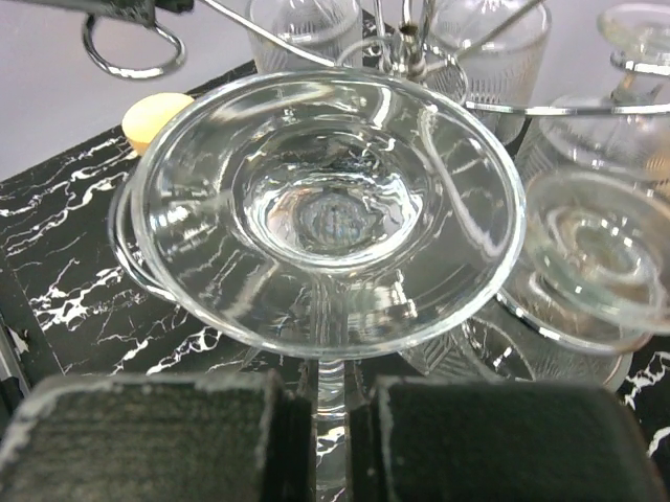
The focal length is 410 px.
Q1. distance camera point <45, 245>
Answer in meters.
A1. 0.510 m

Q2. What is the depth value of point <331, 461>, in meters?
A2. 0.381 m

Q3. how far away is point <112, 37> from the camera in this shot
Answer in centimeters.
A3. 57.8 cm

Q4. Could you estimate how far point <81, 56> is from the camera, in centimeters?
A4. 56.9 cm

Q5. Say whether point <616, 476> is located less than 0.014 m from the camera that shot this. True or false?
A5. false

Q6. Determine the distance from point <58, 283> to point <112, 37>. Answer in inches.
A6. 14.1 in

